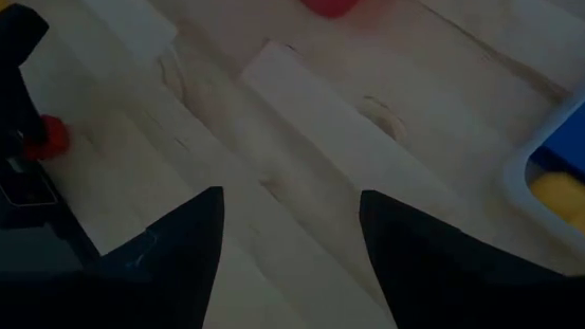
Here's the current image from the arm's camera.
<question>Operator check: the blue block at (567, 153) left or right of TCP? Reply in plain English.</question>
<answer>From what I can see, right.</answer>
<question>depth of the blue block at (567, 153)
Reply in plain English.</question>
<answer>Around 18.5 centimetres.</answer>
